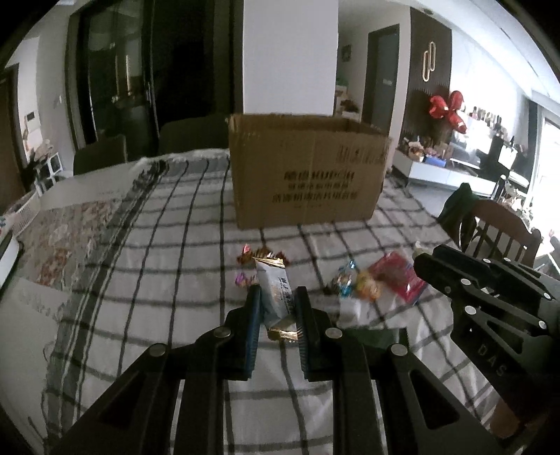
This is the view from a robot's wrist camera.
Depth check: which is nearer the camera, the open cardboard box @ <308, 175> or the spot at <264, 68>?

open cardboard box @ <308, 175>

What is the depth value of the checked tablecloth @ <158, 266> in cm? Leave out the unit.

26.6

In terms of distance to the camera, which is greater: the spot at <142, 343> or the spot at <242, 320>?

spot at <142, 343>

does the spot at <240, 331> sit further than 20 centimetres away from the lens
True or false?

False

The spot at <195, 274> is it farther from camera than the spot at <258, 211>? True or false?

False

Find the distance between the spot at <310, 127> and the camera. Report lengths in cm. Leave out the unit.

36.5

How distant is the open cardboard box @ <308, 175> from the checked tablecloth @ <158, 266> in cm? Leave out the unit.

24.3

